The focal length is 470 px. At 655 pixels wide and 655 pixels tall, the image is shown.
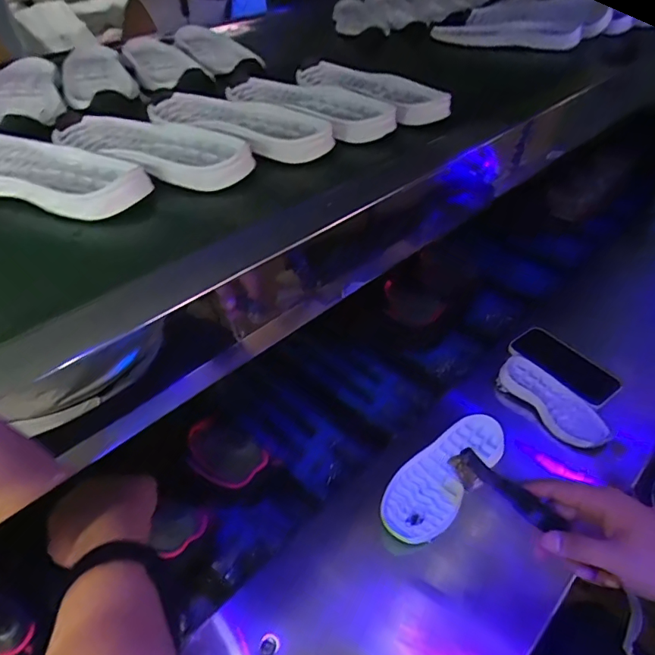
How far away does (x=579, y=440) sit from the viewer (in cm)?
61.6

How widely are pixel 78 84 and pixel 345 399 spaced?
1.960 feet

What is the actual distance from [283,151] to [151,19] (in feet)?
4.69

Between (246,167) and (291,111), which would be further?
(291,111)

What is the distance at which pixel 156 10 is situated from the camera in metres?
1.50

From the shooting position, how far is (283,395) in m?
0.73

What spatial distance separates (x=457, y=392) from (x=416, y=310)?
14.9 cm

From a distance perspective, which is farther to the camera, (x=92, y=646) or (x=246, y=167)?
(x=246, y=167)

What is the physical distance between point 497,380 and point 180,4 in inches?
59.74

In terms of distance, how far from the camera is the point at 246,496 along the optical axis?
2.001 feet

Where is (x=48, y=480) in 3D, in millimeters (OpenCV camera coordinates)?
(-225, 124, 384)

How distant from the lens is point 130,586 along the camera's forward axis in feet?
1.04

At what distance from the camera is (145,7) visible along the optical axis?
58.69 inches

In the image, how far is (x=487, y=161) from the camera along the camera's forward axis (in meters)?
1.06

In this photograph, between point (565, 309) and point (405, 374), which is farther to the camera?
point (565, 309)

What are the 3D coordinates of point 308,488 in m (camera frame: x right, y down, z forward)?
(-0.025, 0.217, 0.638)

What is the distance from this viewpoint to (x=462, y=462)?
1.397 feet

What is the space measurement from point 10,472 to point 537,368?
65.2cm

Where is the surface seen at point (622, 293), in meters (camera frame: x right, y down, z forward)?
(0.602, -0.069, 0.966)

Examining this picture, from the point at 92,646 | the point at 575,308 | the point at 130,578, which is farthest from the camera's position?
the point at 575,308

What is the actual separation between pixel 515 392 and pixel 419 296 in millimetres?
226

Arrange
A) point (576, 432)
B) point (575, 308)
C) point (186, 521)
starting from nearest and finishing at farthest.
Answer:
point (186, 521) → point (576, 432) → point (575, 308)

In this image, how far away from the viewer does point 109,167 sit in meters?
0.46
